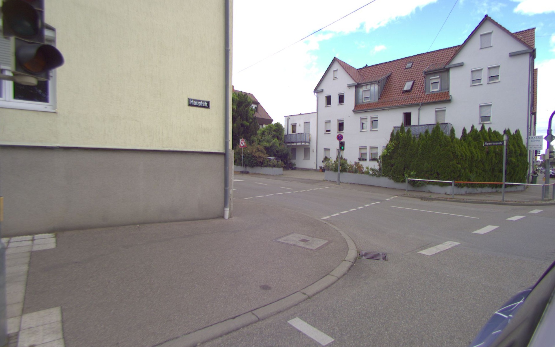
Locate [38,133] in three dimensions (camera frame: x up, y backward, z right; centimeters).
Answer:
(62, -506, -415)

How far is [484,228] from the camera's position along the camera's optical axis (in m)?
7.56

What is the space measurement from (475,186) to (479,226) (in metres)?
10.6

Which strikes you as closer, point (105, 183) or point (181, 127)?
point (105, 183)

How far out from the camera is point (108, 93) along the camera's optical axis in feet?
18.6

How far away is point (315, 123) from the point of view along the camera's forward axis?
3349 centimetres

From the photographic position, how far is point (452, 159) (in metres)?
15.0

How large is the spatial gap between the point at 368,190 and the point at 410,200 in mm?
3004

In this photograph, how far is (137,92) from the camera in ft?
19.6

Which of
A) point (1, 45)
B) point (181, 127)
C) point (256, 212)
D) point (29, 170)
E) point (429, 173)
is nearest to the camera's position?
point (1, 45)

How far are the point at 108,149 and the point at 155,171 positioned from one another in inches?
37.9

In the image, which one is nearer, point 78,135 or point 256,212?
point 78,135

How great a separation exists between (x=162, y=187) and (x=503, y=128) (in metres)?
25.3

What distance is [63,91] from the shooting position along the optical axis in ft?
17.2

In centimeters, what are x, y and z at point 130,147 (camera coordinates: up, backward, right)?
(44, -587, -292)

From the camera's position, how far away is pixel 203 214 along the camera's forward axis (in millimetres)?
6840

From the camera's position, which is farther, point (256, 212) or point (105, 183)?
point (256, 212)

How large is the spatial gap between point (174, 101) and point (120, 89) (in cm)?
108

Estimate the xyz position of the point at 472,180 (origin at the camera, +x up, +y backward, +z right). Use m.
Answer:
(-0.57, -15.87, 10.98)

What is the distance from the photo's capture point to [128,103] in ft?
19.3

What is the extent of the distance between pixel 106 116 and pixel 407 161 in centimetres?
1541

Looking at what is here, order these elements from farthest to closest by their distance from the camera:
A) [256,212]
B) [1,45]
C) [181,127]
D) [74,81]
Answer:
1. [256,212]
2. [181,127]
3. [74,81]
4. [1,45]

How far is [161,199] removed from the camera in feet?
20.7
